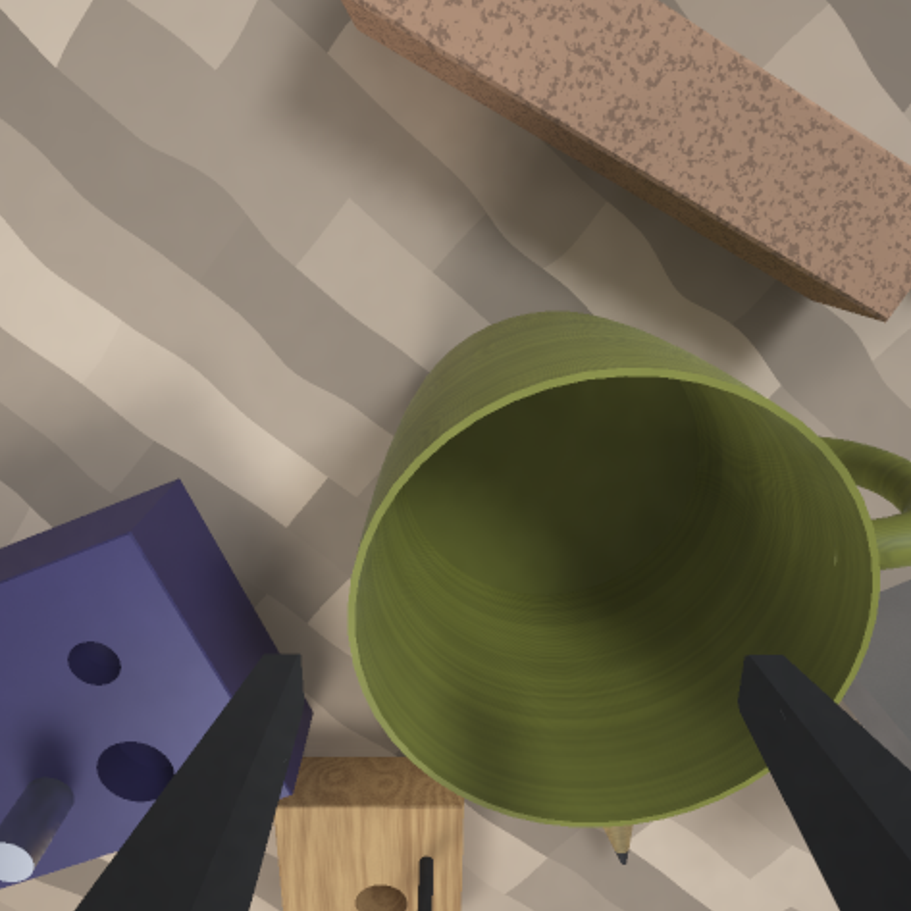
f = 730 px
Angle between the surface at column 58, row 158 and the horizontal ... 0°
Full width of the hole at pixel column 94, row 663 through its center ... 1.4 cm
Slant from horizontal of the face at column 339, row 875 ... 0°
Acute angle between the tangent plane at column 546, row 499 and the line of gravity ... 90°
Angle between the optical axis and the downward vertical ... 20°
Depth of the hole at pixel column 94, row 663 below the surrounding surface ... 0.8 cm
